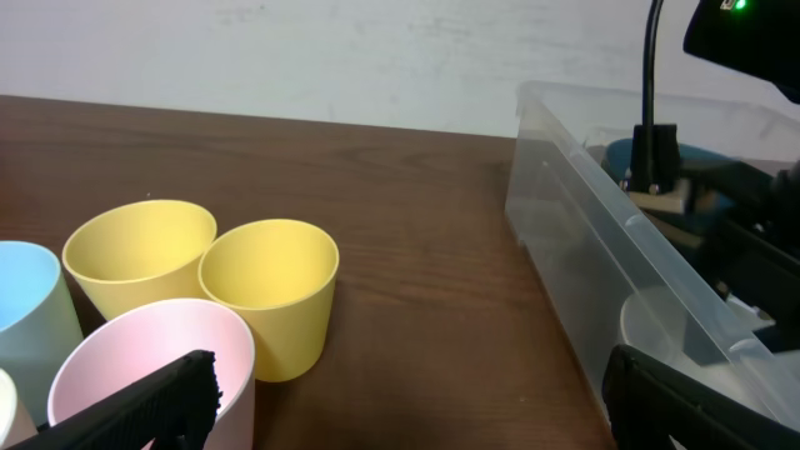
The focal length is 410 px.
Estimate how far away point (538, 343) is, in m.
0.312
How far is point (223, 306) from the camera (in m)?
0.200
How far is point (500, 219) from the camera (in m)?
0.443
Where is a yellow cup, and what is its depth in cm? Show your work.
Position in the image: (270, 263)
Endpoints: (245, 225), (320, 351)
Apparent size = sqrt((320 - 245)^2 + (351 - 225)^2) = 147 px
Physical size ≈ 9.5 cm
Depth = focal length * physical size / apparent size = 410 * 9.5 / 147 = 26.5 cm
